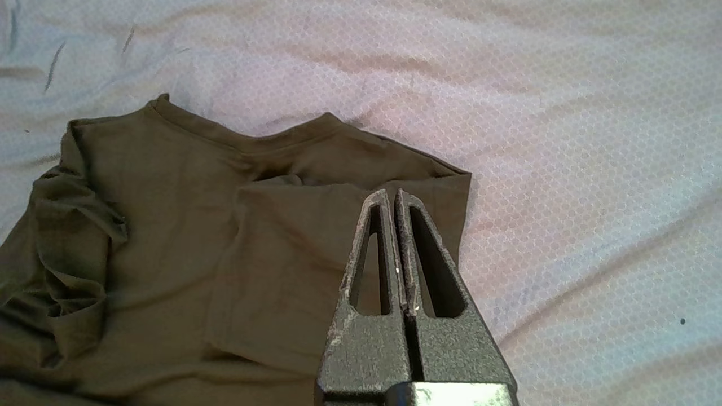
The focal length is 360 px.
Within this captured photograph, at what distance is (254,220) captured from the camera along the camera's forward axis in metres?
0.35

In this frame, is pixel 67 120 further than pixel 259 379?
Yes

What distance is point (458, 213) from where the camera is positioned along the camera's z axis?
32.7 centimetres

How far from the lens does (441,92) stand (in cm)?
36.2

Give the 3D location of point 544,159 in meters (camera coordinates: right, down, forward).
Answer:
(0.166, -0.041, 0.333)

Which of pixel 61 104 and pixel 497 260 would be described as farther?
pixel 61 104

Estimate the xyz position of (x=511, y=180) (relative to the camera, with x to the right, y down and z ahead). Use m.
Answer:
(0.137, -0.022, 0.335)

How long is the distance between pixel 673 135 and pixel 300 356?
386 mm

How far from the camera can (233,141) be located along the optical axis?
373 millimetres

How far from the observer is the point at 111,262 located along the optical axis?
1.213 ft

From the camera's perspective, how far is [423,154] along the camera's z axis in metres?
0.35

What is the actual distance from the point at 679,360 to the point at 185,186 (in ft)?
1.54

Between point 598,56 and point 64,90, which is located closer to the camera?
point 598,56

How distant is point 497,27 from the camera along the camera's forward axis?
0.36m

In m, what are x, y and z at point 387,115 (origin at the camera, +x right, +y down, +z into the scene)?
(0.025, -0.090, 0.368)

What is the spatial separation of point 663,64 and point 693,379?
0.27 metres

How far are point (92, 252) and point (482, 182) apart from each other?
1.302ft

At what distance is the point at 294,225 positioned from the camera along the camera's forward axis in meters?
0.34

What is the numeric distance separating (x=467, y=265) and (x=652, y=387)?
17.2cm

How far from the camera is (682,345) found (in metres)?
0.29

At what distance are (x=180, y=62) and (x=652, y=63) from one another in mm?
487
